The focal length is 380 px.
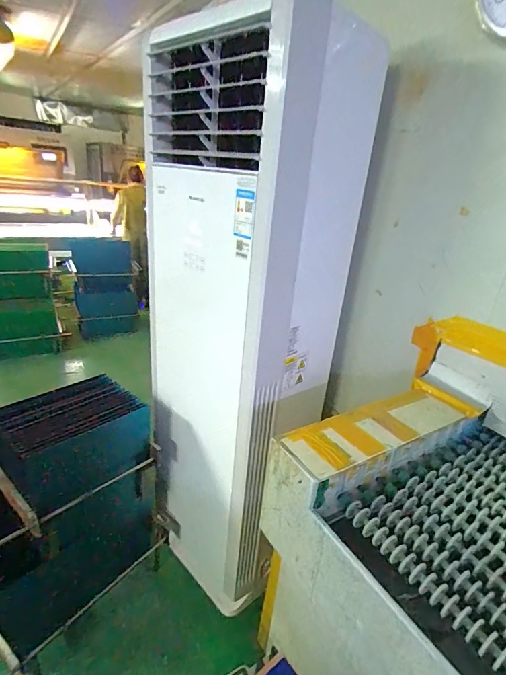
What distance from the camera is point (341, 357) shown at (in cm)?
139.5

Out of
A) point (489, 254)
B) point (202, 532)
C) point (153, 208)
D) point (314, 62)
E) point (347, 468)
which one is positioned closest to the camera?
point (347, 468)

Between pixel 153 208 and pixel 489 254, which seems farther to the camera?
pixel 153 208

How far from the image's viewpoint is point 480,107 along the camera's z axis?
0.938 metres

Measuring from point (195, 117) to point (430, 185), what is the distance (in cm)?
67.9

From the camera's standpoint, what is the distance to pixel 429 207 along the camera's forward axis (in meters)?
1.074

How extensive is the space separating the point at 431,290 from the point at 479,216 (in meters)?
0.222

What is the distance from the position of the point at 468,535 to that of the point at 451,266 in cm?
67.0

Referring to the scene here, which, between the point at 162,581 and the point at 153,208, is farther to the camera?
the point at 162,581

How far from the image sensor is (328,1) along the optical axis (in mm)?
791

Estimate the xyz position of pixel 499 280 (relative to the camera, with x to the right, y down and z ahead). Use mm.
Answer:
(606, -140, 924)

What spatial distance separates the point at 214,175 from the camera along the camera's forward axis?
3.427 feet

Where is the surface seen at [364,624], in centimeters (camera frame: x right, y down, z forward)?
(18.5, 47.5, 61.0)

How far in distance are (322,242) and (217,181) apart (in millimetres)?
328

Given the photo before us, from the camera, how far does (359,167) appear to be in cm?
108.4

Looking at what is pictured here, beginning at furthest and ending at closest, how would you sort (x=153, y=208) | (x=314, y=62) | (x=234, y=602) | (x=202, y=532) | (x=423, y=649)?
1. (x=202, y=532)
2. (x=234, y=602)
3. (x=153, y=208)
4. (x=314, y=62)
5. (x=423, y=649)

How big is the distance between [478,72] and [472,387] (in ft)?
2.575

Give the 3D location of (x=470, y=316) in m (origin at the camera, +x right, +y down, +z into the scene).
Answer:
(0.578, -0.053, 1.001)

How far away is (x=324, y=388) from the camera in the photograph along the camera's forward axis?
1299mm

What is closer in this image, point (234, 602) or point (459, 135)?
point (459, 135)

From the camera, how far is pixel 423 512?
738mm

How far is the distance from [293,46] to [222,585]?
1.764 metres

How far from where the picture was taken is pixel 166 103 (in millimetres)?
1170
